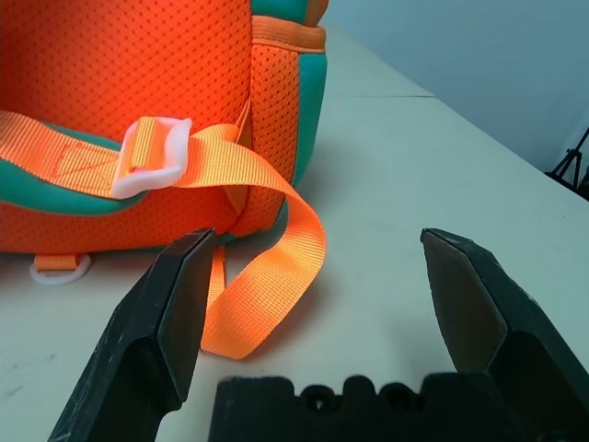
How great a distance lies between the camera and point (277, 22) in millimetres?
165

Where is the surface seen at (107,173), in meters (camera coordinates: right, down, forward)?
(-0.073, -0.019, 0.144)

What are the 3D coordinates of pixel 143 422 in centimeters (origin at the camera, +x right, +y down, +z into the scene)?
(-3.1, 4.3, 7.7)

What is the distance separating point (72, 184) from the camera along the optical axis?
13.6 cm

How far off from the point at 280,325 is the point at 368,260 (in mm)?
73

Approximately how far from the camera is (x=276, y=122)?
0.577 feet

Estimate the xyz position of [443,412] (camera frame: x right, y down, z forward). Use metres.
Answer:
(0.025, 0.031, 0.058)

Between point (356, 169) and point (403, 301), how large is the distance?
0.149m

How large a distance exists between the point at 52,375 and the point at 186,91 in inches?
5.09

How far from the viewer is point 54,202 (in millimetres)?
136

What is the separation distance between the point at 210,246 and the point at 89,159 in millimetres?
67

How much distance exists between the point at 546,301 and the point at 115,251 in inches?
9.57

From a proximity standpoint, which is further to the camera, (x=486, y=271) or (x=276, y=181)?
(x=276, y=181)

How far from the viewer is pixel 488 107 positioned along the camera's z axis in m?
1.669

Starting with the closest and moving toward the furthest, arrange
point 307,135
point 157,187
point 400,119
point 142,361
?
point 142,361, point 157,187, point 307,135, point 400,119

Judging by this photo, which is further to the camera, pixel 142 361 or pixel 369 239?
pixel 369 239

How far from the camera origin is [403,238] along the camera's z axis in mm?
236

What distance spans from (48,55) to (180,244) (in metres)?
0.099

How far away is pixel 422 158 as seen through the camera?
34.1 cm

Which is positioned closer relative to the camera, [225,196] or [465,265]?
[465,265]

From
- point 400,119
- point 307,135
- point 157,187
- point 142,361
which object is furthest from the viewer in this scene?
point 400,119

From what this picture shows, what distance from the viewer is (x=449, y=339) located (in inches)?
4.09

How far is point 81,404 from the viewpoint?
2.46 inches
